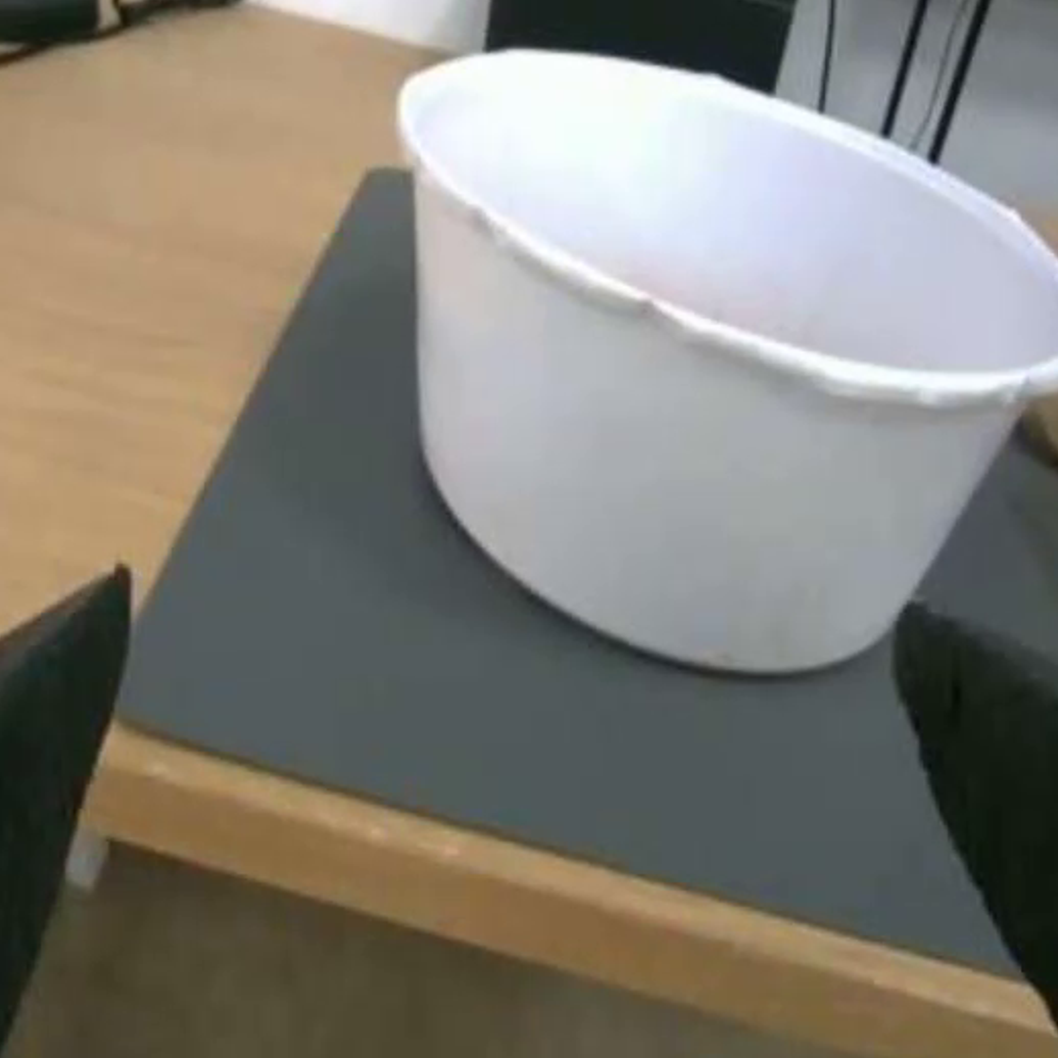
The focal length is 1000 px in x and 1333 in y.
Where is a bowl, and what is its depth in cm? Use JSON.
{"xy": [722, 382], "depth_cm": 26.1}
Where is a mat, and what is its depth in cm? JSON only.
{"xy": [434, 711], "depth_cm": 29.4}
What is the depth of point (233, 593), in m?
0.314
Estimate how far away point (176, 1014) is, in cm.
109.8
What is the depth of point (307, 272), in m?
0.484
